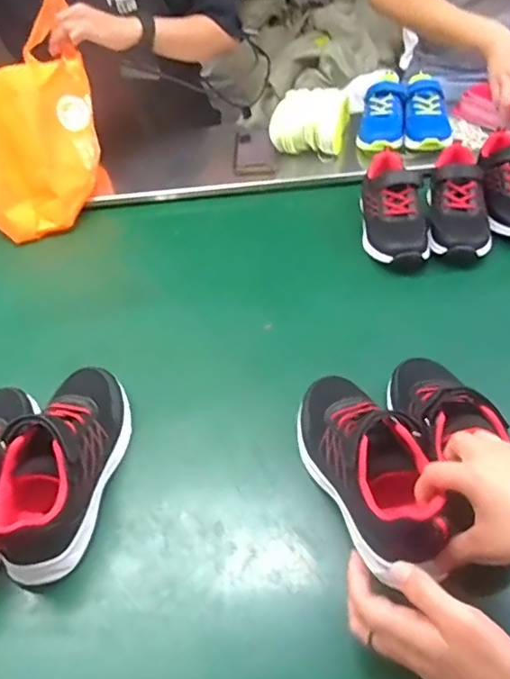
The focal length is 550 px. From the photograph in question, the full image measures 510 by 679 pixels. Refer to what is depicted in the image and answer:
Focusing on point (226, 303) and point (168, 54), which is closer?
point (226, 303)

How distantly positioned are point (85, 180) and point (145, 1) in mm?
340

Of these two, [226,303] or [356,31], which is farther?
[356,31]

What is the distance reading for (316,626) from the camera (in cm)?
43.7

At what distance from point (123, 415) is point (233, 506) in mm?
156

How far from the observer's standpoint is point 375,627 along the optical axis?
380mm

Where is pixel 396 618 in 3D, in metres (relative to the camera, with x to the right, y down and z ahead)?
(0.095, 0.187, 0.369)

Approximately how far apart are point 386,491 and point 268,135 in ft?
2.302

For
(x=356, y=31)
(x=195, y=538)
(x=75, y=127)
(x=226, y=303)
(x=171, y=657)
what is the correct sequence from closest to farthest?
(x=171, y=657), (x=195, y=538), (x=226, y=303), (x=75, y=127), (x=356, y=31)

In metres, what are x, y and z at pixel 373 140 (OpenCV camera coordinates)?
(0.202, -0.338, 0.916)

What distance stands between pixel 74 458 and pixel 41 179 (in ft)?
1.686

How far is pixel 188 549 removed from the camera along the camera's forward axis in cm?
49.2

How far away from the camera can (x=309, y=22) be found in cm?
210.5

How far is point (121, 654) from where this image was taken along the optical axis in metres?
0.429

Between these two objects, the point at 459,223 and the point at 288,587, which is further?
the point at 459,223

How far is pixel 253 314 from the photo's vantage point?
709mm

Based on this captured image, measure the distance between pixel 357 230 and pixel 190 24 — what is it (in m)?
0.465

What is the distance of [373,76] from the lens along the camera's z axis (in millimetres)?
1558

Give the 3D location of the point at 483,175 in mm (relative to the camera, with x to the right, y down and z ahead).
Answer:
(319, -230, 750)

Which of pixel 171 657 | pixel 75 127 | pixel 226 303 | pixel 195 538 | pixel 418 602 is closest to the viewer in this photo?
pixel 418 602

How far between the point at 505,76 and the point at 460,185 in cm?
28.6

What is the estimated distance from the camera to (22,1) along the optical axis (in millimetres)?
932

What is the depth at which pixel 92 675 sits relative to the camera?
41.9cm
